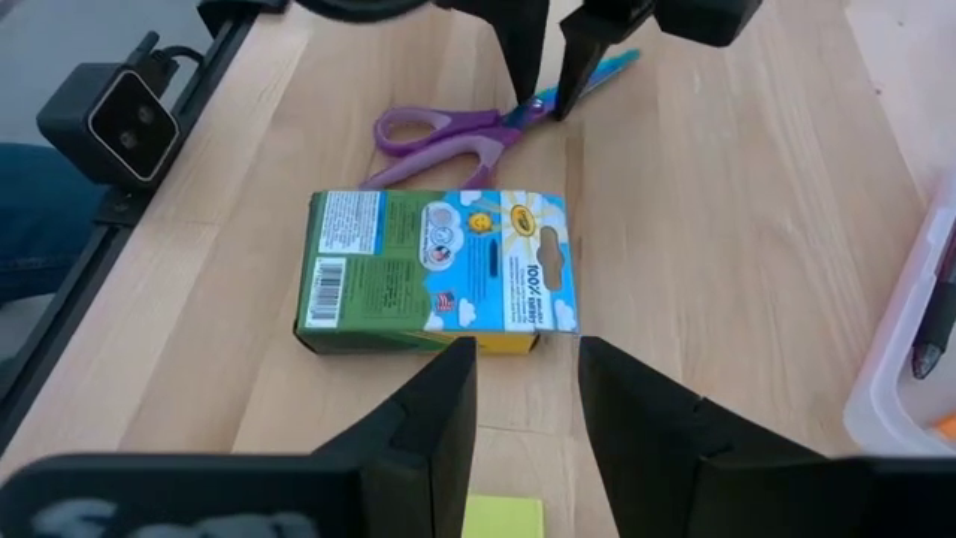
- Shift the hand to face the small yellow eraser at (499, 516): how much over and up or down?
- left 0.3 centimeters and down 9.6 centimeters
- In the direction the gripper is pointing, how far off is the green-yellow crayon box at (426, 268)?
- 9.9 centimeters
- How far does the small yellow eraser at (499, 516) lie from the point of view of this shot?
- 18.4 centimeters
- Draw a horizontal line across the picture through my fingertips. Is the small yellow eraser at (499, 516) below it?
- yes
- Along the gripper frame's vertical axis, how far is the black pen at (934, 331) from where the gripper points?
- down 4.4 centimeters
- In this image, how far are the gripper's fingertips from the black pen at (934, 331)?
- 22.0 centimeters
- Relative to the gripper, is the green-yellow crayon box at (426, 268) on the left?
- yes
